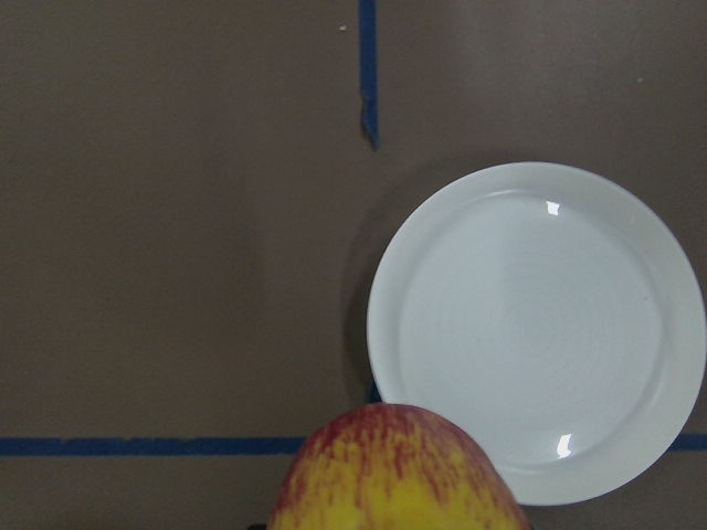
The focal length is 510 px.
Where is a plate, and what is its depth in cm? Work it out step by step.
Location: (536, 309)
Edge pixels: (406, 221), (681, 427)
Apparent size = √((681 - 406)² + (427 - 221)²) = 344 px
Physical size ≈ 19.0 cm
Depth = focal length · physical size / apparent size = 510 · 19.0 / 344 = 28.2 cm
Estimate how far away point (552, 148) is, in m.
0.302
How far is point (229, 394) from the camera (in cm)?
28.8
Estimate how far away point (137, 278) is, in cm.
28.7
